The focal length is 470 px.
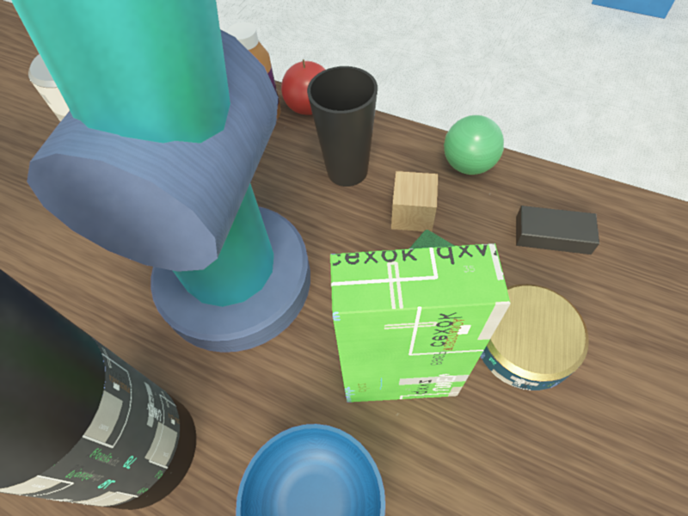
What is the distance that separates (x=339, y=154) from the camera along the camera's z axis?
46.5 centimetres

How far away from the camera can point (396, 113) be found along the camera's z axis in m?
1.576

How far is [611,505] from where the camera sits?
345 millimetres

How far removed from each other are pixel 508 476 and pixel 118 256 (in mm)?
412

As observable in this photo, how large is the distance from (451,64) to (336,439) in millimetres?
1627

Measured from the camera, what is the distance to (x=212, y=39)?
225mm

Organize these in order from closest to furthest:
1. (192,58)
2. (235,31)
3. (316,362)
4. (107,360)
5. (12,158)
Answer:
1. (192,58)
2. (107,360)
3. (316,362)
4. (235,31)
5. (12,158)

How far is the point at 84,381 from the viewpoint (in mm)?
232

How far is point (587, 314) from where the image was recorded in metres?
0.423

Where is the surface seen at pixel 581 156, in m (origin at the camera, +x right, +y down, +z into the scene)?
(0.728, -0.309, 1.438)

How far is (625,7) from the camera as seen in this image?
1.794 m

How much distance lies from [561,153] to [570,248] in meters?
1.141

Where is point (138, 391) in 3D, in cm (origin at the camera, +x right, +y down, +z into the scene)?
(-12.7, 8.3, 29.1)

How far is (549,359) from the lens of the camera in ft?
1.207

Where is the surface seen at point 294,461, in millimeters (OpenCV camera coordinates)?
(-38, 158, 364)

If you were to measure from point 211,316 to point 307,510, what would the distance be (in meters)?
0.170

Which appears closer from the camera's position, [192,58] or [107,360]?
[192,58]

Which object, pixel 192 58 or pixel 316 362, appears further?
pixel 316 362

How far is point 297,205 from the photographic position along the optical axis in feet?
1.650

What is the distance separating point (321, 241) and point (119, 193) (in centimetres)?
25.1

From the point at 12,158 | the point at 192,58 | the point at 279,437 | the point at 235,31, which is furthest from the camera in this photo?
the point at 12,158

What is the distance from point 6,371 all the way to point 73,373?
0.042 meters
